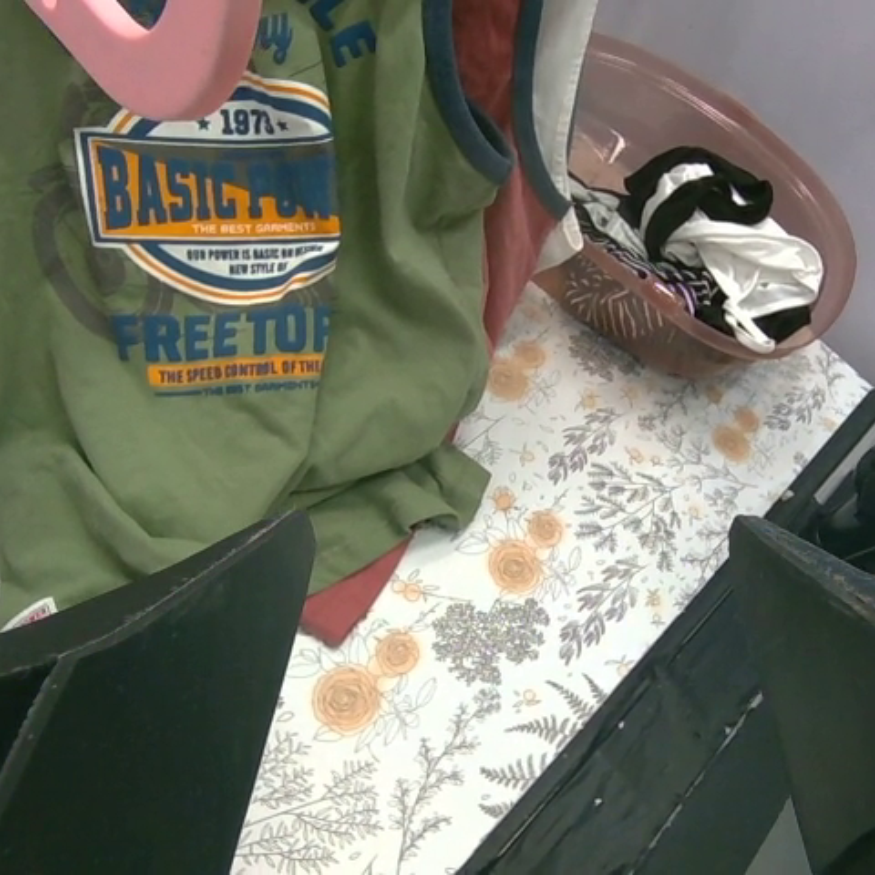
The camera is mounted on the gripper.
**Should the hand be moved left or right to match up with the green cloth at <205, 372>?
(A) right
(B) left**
B

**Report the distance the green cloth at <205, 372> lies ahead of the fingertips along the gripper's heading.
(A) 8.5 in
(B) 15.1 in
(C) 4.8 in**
A

